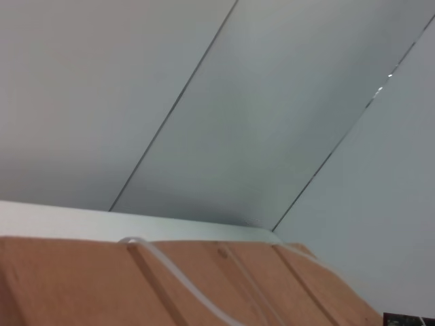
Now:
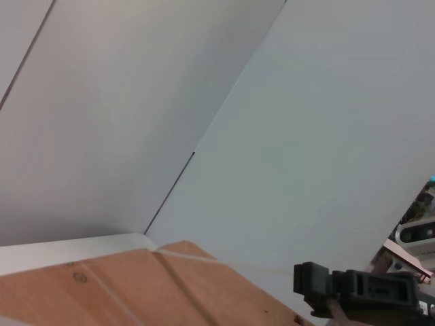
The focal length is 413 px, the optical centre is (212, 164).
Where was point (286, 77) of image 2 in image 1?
[432, 89]
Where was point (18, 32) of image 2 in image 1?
[197, 40]
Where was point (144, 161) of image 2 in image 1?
[280, 161]
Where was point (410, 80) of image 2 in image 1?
out of view
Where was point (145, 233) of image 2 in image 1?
[273, 231]
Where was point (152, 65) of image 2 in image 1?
[299, 72]
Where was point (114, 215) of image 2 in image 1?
[247, 208]
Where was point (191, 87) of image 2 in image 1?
[332, 95]
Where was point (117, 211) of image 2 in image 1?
[250, 205]
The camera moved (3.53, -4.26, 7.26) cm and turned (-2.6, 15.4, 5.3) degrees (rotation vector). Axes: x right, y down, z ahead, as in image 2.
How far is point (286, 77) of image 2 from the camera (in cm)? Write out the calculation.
Match in image 1: (432, 89)
Lens distortion: small
Corrected for the turn = (432, 89) rotated by (2.6, -15.4, -5.3) degrees = (298, 64)
Parallax in y = 64 − 77 = -13 px
Pixels from centre = 64 − 164 = -100 px
Depth = (focal length × move down − pixels from centre × move ahead) / parallax = (413 × (-4.26) − (-100) × 7.26) / (-13) = (-1759.38 − (-726)) / (-13) = -1033.38 / (-13) = 79.5 cm
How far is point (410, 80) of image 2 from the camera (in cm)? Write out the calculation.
Match in image 1: out of view, so can't triangulate
Estimated depth ≈ 69.8 cm
